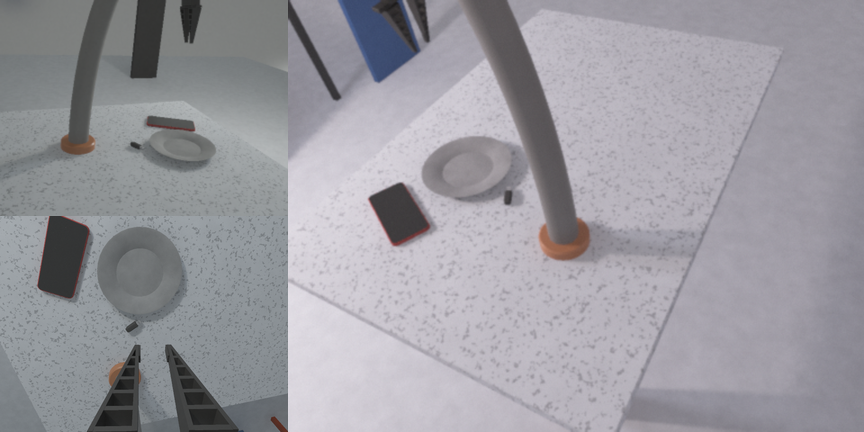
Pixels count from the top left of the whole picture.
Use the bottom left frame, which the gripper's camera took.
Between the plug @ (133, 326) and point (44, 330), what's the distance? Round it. 21 centimetres
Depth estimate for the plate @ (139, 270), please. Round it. 42 centimetres
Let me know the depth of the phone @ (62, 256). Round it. 39 centimetres
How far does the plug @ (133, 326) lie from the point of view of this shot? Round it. 47 centimetres
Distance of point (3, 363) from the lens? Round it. 131 centimetres
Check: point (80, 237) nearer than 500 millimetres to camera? yep
